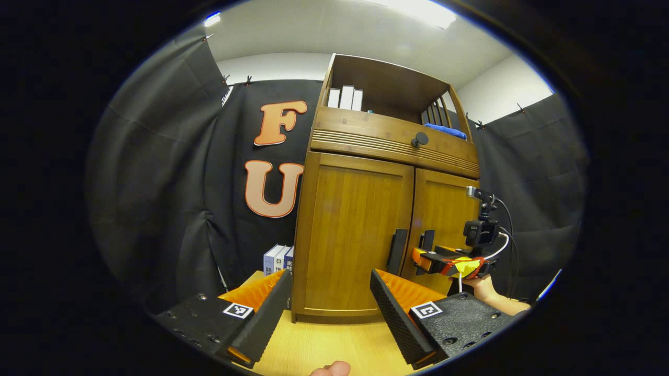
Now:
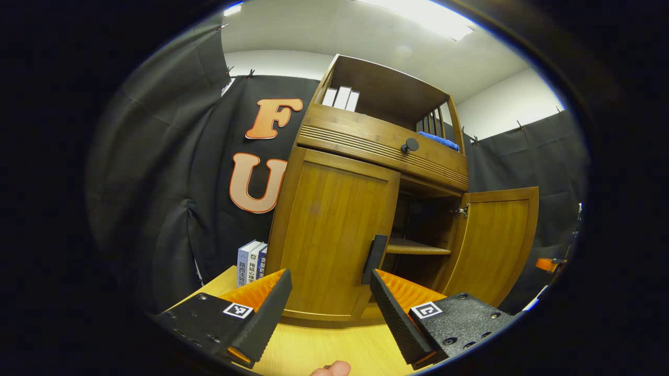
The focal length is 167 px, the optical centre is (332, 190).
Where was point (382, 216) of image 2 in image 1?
[400, 211]
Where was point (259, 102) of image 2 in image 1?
[262, 108]
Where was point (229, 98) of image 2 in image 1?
[231, 107]
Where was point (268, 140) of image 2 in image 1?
[277, 145]
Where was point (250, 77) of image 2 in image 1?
[248, 83]
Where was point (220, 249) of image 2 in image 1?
[243, 256]
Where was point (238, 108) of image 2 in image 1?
[242, 116]
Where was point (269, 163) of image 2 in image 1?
[282, 167]
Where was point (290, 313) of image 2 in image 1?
[317, 311]
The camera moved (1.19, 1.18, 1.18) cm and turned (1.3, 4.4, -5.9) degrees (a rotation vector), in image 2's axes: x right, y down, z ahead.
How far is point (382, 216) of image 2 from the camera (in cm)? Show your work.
In image 1: (400, 211)
Lens distortion: small
Without the rotation = (400, 211) rotated by (-1.3, -4.4, 5.9) degrees = (383, 220)
Parallax in y = 220 − 216 = 4 px, too small to triangulate
Depth by eye ≈ 38.2 cm
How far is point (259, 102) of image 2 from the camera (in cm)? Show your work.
In image 1: (262, 108)
Lens distortion: too large to triangulate
Depth by eye ≈ 77.5 cm
